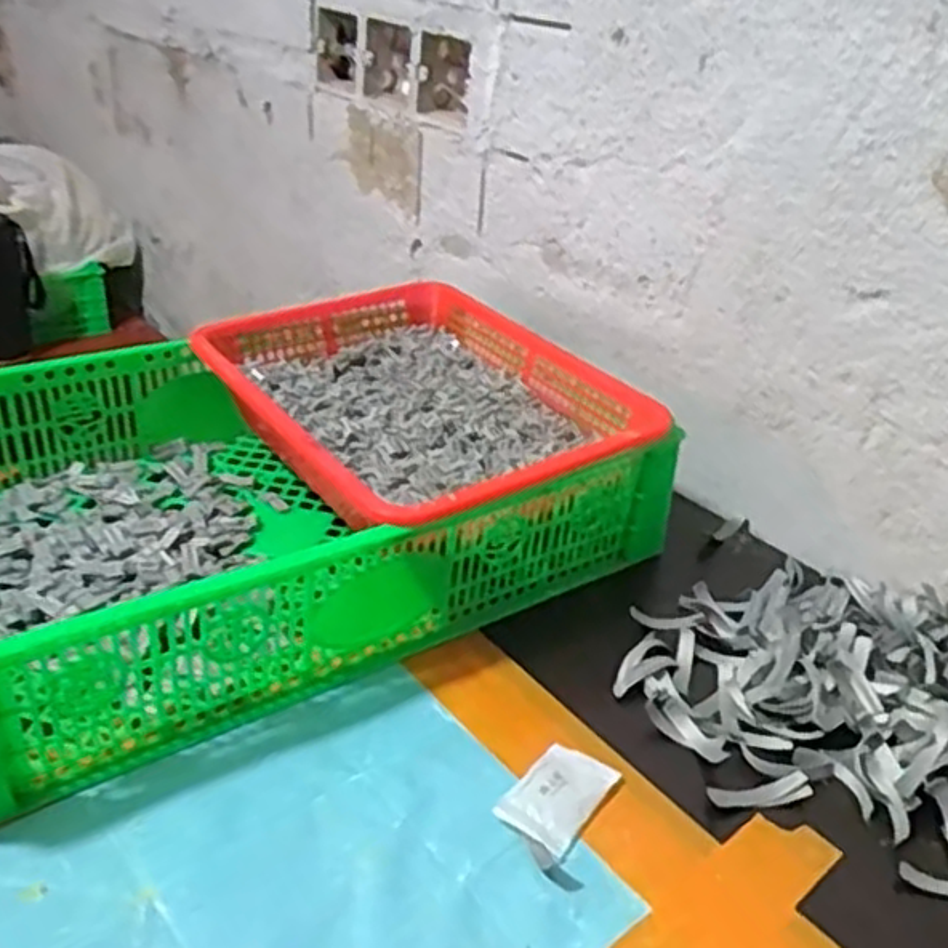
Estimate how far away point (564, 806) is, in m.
0.476
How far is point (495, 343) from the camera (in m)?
0.647
